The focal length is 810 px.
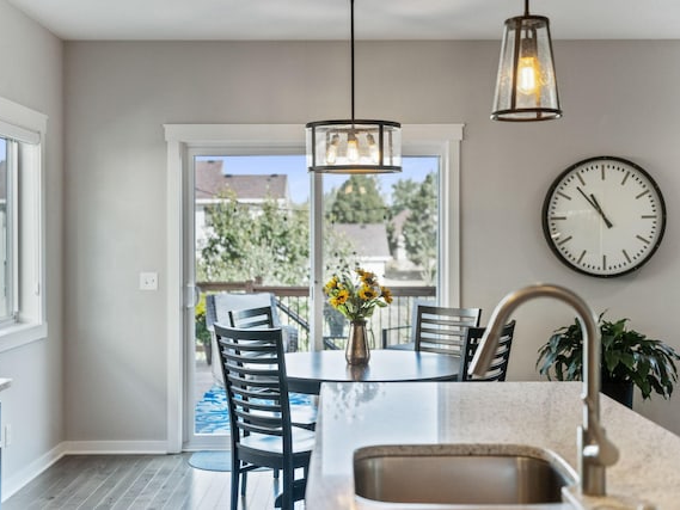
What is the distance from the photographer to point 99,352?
16.8 ft

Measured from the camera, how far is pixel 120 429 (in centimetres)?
514

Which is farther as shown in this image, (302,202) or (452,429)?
(302,202)

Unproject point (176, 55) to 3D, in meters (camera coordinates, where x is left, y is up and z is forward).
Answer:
(1.04, 1.27, 5.12)

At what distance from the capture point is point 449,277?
5145mm

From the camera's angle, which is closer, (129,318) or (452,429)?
(452,429)

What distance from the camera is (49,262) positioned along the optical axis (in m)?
4.86

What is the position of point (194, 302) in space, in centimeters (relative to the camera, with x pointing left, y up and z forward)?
(95, -31, 523)

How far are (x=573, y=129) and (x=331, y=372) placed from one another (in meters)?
2.42

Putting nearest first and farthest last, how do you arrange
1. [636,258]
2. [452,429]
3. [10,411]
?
[452,429] → [10,411] → [636,258]

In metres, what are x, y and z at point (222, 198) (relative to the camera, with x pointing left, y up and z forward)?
(0.76, 0.37, 5.26)

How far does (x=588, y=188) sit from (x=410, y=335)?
1.46m

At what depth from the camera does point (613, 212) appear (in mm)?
5124

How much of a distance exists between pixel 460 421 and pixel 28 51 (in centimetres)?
357

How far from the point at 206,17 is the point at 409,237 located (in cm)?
186

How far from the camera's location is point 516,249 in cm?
516

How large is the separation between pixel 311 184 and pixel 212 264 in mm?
833

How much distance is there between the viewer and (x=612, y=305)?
17.0ft

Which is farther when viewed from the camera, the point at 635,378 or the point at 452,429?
the point at 635,378

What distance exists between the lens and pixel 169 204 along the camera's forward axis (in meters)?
5.12

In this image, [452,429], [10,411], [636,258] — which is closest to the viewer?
[452,429]

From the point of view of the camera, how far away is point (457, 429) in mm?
1993

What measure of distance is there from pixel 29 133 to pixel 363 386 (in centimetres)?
286
